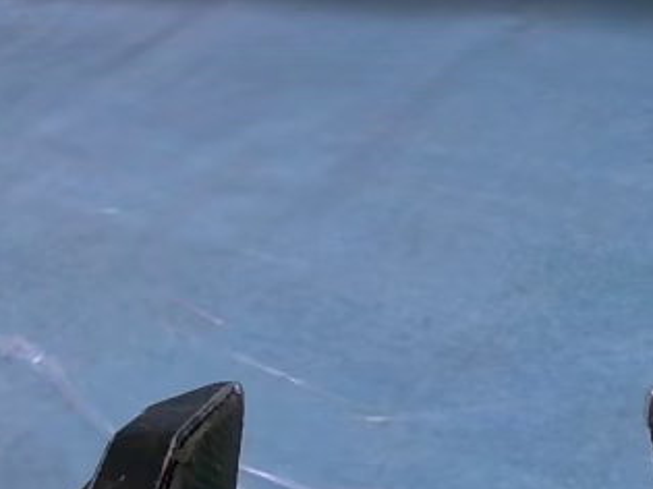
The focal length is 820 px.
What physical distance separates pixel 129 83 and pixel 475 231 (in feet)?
0.80

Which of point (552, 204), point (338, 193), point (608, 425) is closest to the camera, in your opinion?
point (608, 425)

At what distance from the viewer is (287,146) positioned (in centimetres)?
32.8

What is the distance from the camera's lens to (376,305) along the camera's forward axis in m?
0.23

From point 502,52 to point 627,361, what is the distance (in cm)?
19.0

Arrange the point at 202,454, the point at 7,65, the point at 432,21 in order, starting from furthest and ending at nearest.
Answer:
the point at 7,65 > the point at 432,21 > the point at 202,454

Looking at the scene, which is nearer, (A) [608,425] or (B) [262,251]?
(A) [608,425]

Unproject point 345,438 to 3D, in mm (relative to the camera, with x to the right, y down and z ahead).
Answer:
(5, 47, 193)

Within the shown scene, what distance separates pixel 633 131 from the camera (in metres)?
0.27

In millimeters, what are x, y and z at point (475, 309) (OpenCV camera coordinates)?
(41, 18, 219)

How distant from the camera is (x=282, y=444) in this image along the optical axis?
196 mm

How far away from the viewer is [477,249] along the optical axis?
9.50 inches

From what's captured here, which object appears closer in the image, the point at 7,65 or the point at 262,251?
the point at 262,251

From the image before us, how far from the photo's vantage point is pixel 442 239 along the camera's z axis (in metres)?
0.25

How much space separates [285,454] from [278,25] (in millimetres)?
303

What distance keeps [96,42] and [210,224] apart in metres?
0.26

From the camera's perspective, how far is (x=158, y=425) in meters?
0.08

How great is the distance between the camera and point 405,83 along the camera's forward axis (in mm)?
346

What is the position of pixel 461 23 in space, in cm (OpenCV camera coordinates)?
(6.2, -10.0, 38.4)

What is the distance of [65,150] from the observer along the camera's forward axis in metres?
0.38

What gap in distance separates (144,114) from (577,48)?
0.19 metres

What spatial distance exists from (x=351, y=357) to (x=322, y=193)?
88 millimetres

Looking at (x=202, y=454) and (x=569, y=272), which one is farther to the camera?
(x=569, y=272)
